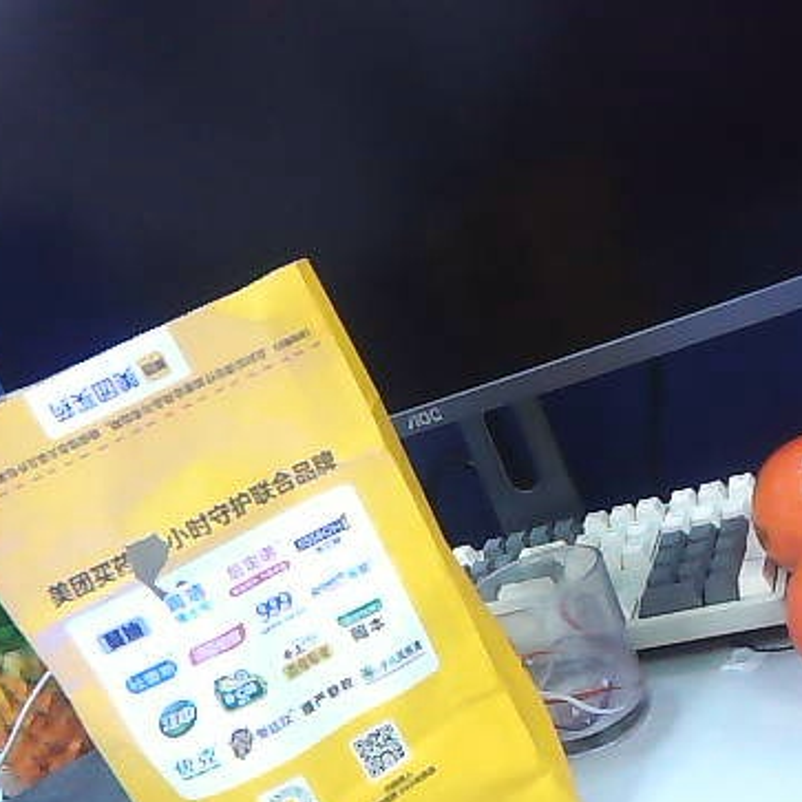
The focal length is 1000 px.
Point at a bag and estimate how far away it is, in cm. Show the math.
Pixel: (252, 666)
Edges: (95, 737), (447, 548)
Apparent size = sqrt((447 - 95)^2 + (737 - 548)^2) = 400 px
True size ≈ 15.3 cm
Distance = focal length * true size / apparent size = 1000 * 15.3 / 400 = 38.2 cm
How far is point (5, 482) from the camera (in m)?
0.35
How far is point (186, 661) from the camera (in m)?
0.38
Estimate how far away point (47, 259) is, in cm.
66.0
